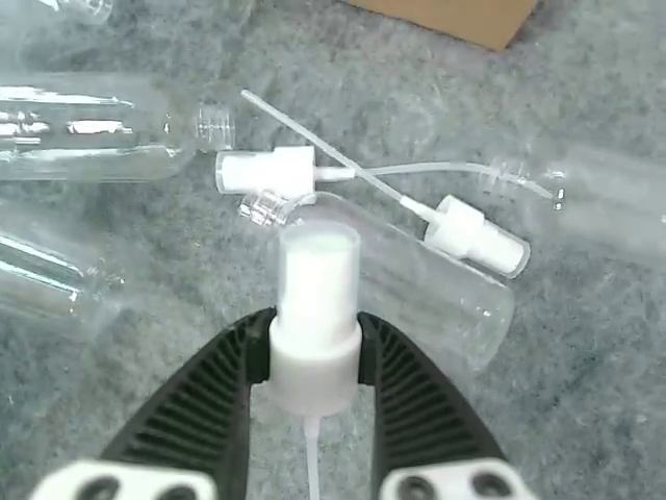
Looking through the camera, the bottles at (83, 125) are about 21.5 cm away.
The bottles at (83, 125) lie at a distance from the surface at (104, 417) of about 13.0 cm.
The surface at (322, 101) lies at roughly 21.8 cm from the camera.
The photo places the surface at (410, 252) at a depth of 21.1 cm.
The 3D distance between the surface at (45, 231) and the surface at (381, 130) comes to 15.8 cm.
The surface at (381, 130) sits 21.7 cm from the camera.
